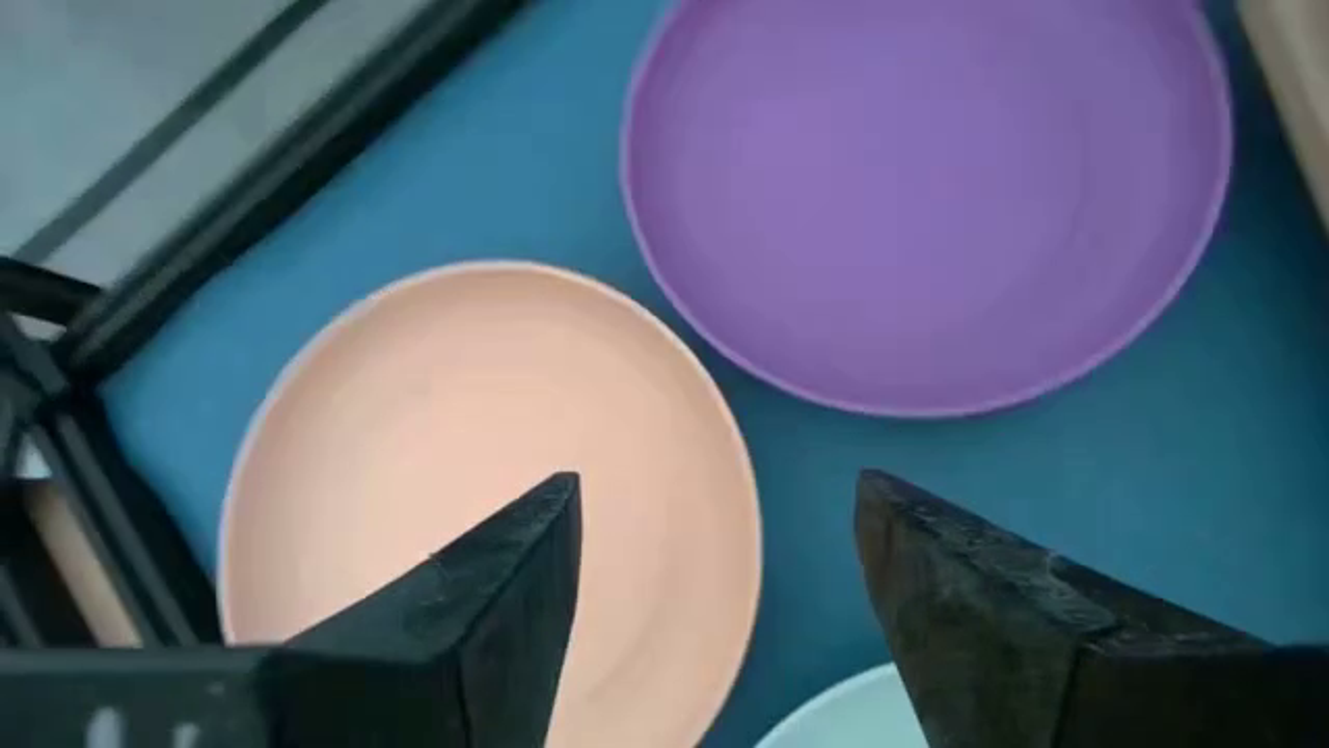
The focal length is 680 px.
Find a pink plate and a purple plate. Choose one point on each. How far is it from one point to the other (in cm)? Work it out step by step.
Pink plate: pixel (480, 458), depth: about 25.6 cm
Purple plate: pixel (935, 190), depth: about 23.7 cm
Difference across the image: about 19.2 cm
Depth difference = 25.6 - 23.7 = 1.9 cm
Distance = sqrt(difference across the image^2 + depth difference^2) = sqrt(19.2^2 + 1.9^2) = 19.3 cm
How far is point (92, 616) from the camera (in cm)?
26.9
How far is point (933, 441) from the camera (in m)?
0.227
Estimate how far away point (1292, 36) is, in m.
0.187
